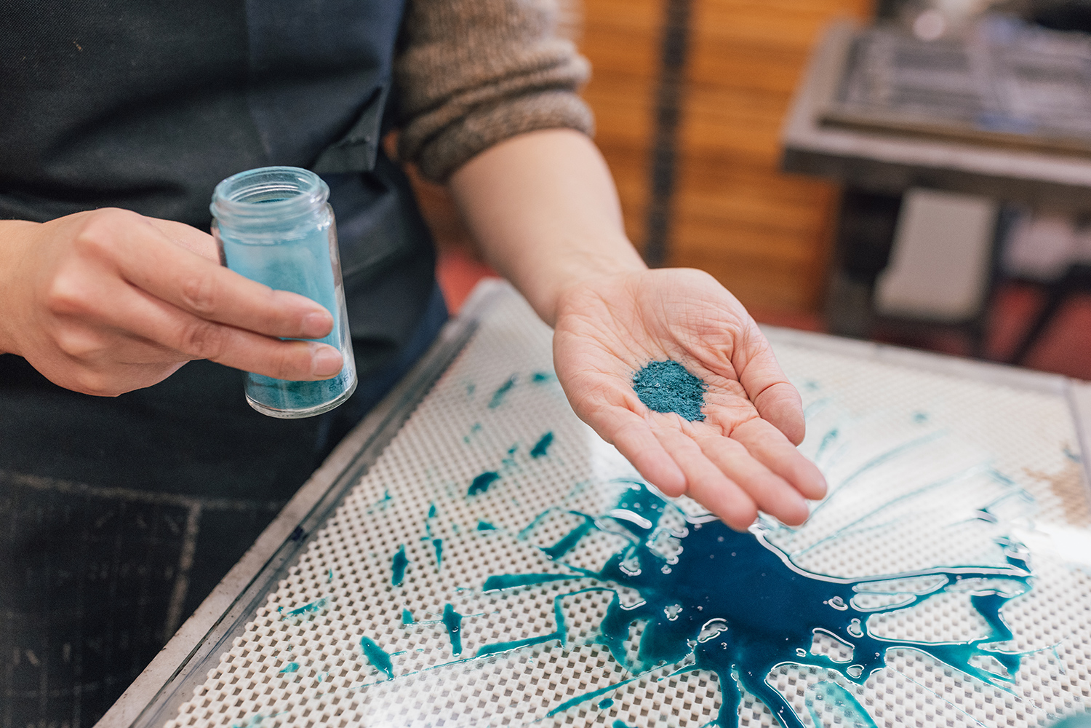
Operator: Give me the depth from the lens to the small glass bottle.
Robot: 38.1cm
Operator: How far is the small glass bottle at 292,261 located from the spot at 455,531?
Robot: 14.4cm
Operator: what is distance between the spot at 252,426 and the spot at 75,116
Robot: 16.7cm
